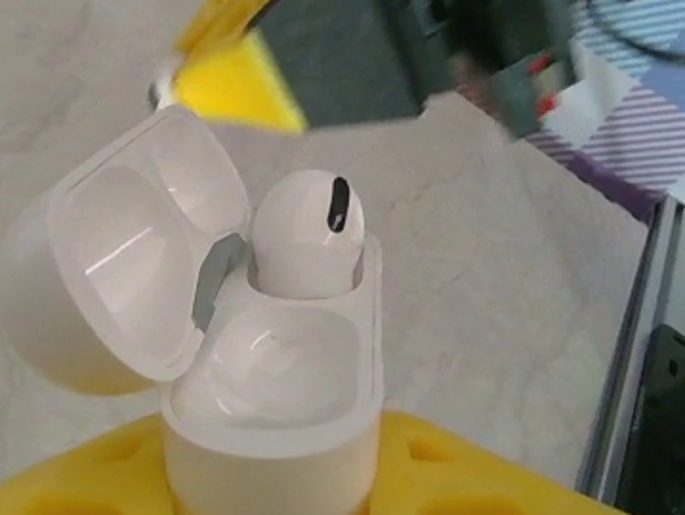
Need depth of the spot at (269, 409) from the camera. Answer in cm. About 6.9 centimetres
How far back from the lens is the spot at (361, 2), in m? About 0.189 metres
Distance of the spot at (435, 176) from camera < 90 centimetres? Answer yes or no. Yes
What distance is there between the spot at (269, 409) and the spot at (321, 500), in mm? About 9 millimetres
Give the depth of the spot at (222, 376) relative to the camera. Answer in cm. About 7.2 centimetres
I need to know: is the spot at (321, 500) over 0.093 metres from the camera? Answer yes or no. No
